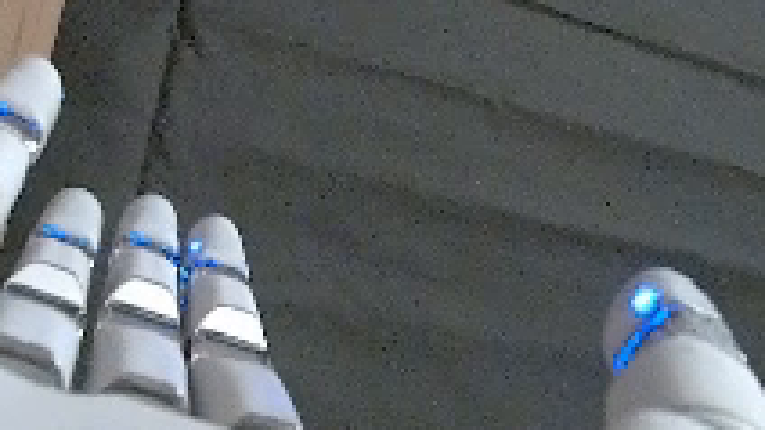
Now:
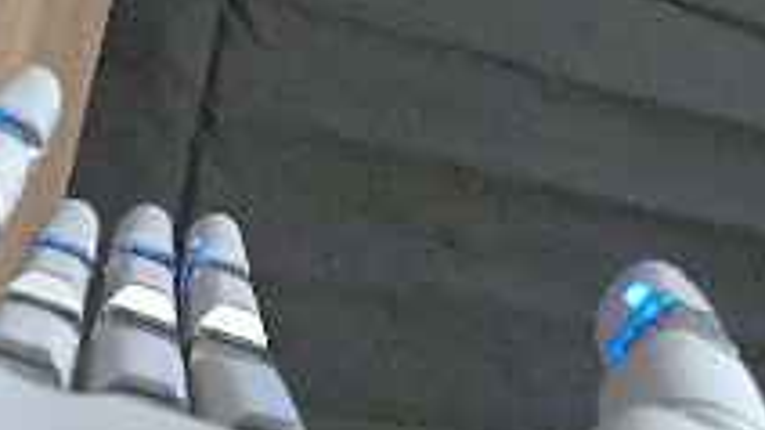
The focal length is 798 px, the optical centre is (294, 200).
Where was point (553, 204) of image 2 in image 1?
[502, 228]
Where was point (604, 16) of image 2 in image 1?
[548, 46]
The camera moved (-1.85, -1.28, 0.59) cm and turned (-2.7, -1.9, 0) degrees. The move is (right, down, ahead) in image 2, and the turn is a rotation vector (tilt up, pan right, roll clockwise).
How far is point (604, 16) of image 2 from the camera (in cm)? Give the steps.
Match in image 1: (548, 46)
Lens distortion: small, but non-square pixels can throw off triangulation
Depth by eye ≈ 68.2 cm
